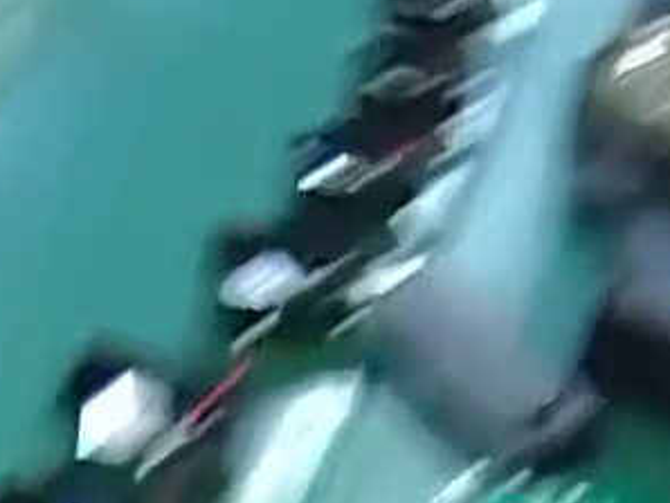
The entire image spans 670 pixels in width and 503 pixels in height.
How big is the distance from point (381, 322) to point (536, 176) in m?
0.130

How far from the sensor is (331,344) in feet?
1.763

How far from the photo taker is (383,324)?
548 millimetres

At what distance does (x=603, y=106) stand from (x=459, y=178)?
0.262 feet

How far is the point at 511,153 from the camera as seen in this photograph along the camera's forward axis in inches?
25.14

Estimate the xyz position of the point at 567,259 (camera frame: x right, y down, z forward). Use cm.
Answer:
(10.8, 0.4, 59.0)

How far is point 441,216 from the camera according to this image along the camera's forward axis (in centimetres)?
62.7

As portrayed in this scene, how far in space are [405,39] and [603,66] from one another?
115mm

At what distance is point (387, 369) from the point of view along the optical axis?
0.541 metres

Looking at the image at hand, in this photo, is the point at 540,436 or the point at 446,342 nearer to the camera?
the point at 540,436

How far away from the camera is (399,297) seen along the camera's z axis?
0.557m

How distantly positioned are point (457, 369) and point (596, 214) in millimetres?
111

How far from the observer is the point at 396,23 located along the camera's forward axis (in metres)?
0.696

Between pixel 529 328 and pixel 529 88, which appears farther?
pixel 529 88

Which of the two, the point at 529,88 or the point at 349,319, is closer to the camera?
the point at 349,319

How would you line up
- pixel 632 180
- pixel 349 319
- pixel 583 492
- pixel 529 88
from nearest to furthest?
pixel 583 492 → pixel 349 319 → pixel 632 180 → pixel 529 88

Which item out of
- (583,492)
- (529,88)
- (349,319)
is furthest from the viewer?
(529,88)

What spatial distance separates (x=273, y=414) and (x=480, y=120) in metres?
0.226

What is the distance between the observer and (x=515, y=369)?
1.813ft

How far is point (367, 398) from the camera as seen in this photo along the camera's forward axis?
529 millimetres

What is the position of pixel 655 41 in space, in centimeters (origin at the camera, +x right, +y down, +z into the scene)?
(16.6, -10.9, 65.2)

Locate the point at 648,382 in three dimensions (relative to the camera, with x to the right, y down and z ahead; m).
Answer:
(0.123, 0.052, 0.499)

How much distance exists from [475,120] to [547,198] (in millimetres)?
79
